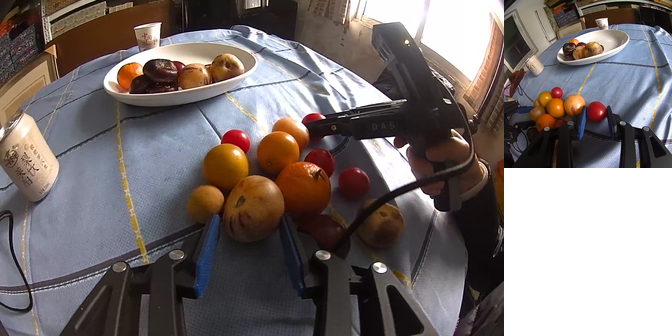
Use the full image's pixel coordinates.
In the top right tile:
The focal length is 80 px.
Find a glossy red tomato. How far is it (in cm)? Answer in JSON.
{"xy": [596, 113], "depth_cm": 10.8}
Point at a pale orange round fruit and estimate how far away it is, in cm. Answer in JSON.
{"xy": [574, 105], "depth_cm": 11.9}
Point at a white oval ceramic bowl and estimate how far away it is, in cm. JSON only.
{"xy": [616, 42], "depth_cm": 24.0}
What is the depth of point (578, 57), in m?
0.194
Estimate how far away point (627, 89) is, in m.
0.140
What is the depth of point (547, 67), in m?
0.293
